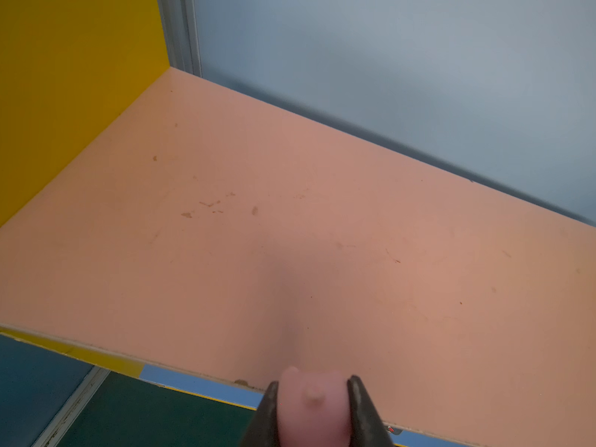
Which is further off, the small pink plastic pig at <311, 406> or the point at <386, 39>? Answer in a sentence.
Between the small pink plastic pig at <311, 406> and the point at <386, 39>, the object deeper in the scene is the point at <386, 39>.
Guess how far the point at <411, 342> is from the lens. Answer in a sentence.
The distance from the camera to the point at <411, 342> is 136mm.
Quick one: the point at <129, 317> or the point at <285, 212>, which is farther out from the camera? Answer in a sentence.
In terms of distance to the camera, between the point at <285, 212> and the point at <129, 317> the larger belongs to the point at <285, 212>.
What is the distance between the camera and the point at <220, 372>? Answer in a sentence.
As far as I can tell, the point at <220, 372> is 113mm from the camera.
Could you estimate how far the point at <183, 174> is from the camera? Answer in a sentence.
In this image, the depth of the point at <183, 174> is roughly 170mm.
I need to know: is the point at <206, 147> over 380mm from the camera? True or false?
False
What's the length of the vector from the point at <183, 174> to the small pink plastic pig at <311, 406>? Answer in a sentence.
Measured point to point, the point at <183, 174> and the small pink plastic pig at <311, 406> are 149mm apart.
